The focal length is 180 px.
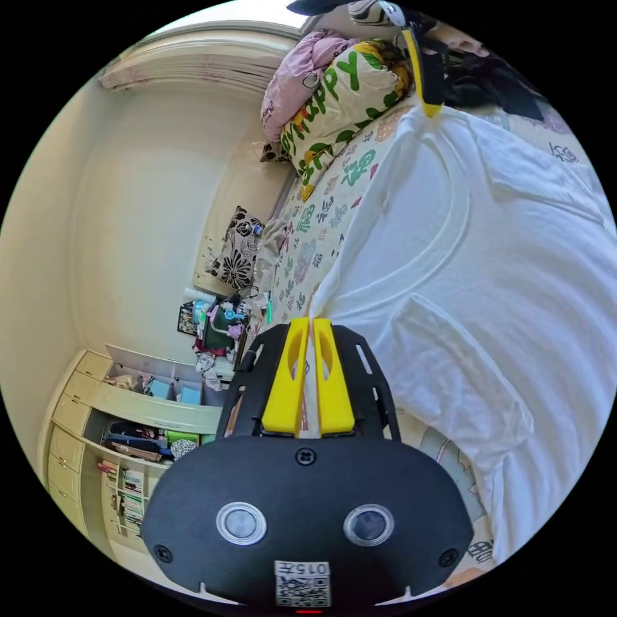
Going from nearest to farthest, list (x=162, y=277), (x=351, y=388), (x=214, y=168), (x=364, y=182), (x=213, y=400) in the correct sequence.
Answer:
(x=351, y=388) → (x=364, y=182) → (x=214, y=168) → (x=162, y=277) → (x=213, y=400)

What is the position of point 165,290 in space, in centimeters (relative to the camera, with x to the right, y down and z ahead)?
(-170.3, -29.3, 170.2)

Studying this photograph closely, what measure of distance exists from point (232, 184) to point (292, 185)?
0.631m

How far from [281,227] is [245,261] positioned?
507 mm

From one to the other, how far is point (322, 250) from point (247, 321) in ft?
4.029

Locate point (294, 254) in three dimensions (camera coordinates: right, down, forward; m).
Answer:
(-0.095, -0.342, 0.981)

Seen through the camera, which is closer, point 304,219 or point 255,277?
point 304,219

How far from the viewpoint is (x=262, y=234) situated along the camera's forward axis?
1456 millimetres

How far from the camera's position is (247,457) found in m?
0.044

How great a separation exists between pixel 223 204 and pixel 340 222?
60.82 inches

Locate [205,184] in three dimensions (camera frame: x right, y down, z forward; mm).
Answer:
(-1085, -1345, 1374)

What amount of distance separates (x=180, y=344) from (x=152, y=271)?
1.043 m

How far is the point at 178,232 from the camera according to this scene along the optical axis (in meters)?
1.496

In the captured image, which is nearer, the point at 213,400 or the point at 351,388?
the point at 351,388

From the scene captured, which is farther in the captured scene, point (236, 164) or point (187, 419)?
point (187, 419)

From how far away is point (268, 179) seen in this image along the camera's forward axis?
1.493 meters

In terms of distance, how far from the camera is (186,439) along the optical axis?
2.014 metres

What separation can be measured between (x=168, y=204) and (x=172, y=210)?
0.289 feet

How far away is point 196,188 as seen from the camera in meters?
1.361

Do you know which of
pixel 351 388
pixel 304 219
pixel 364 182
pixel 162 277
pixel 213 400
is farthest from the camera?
pixel 213 400

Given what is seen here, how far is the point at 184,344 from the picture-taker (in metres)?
2.109

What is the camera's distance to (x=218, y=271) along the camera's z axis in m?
1.571

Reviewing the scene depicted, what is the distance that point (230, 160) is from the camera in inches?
51.73
